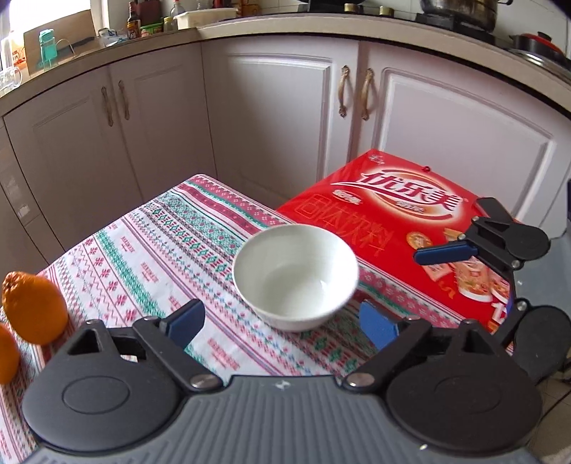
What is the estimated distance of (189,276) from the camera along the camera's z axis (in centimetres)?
28.8

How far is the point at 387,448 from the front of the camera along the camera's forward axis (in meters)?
0.03

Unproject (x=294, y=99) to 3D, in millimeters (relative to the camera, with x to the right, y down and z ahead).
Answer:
(34, -415, 711)

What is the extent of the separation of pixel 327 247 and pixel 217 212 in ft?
0.58

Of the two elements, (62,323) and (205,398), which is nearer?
(205,398)

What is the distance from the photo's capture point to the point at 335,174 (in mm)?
467

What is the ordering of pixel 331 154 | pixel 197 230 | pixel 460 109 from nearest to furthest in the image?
pixel 197 230 → pixel 460 109 → pixel 331 154

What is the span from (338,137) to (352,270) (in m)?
0.57

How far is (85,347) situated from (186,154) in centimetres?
106.7

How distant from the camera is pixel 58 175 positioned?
0.60 m

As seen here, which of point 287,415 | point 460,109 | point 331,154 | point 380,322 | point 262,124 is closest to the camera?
point 287,415

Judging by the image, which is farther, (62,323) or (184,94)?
(184,94)

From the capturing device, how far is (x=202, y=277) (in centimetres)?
28.7

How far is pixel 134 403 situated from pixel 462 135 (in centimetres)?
68.5

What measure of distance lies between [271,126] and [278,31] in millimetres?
336

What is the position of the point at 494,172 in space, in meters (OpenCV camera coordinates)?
(0.503, -0.158, 0.470)

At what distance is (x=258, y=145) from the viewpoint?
0.93 meters

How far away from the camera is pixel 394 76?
1.660 ft

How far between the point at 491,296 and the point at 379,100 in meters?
0.52

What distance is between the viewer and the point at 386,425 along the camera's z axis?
40mm

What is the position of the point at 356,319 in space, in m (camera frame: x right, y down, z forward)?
(0.073, 0.079, 0.249)

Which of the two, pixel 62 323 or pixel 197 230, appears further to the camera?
pixel 197 230

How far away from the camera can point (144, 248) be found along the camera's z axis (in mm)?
318
